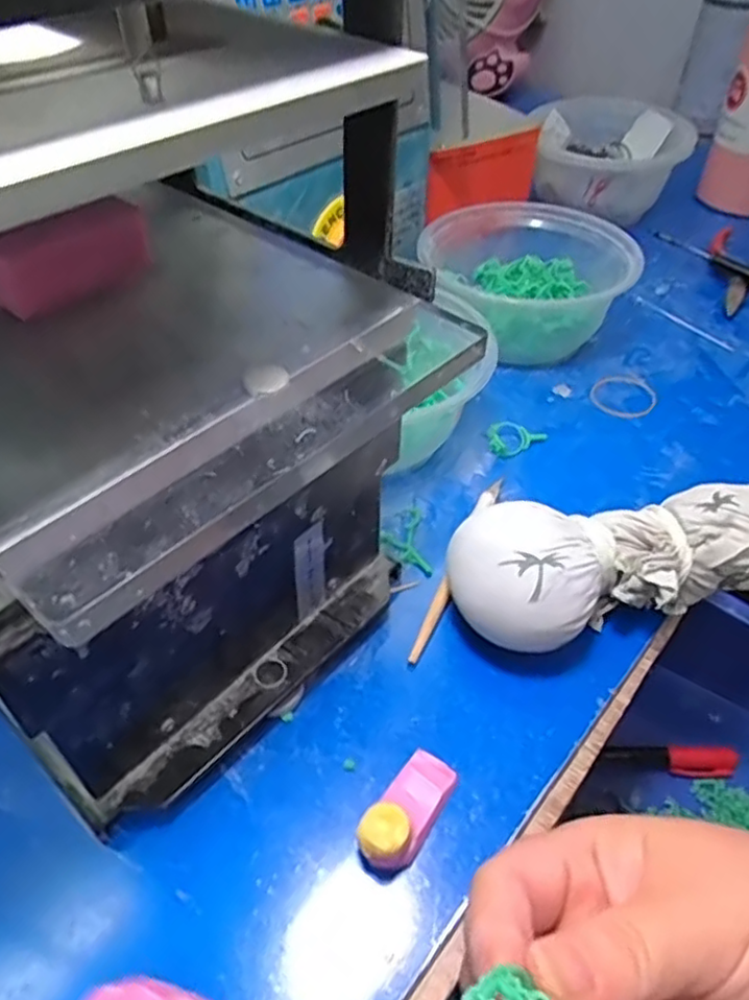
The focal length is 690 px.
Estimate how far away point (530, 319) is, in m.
0.424
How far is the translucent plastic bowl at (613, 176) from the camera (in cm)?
59.6
